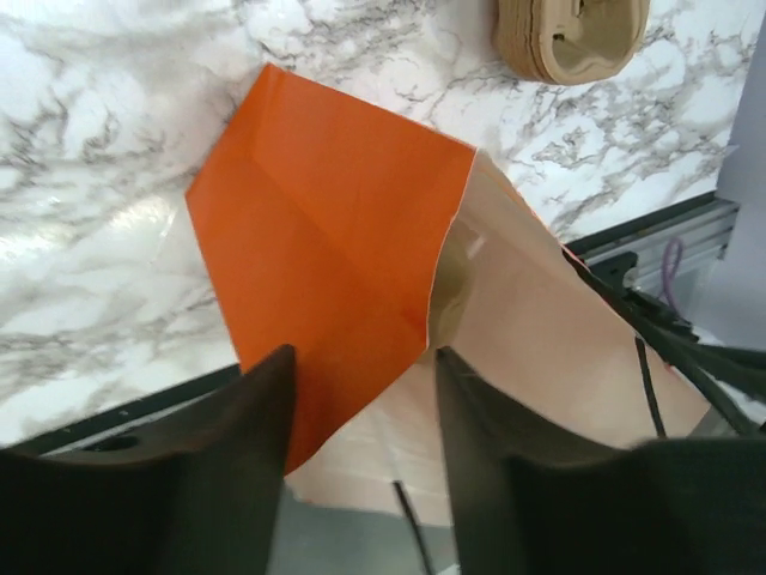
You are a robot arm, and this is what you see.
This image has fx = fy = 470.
The horizontal offset in the image from the tool tip to the brown pulp cup carrier at <567, 42> is 148 millimeters to the right.
The forward distance from the fingertips along the gripper's axis to the bag at <368, 242> is 29 millimeters.
Projected onto the approach axis, the distance from the fingertips to the brown pulp cup carrier at <567, 42> comes to 299 millimeters.
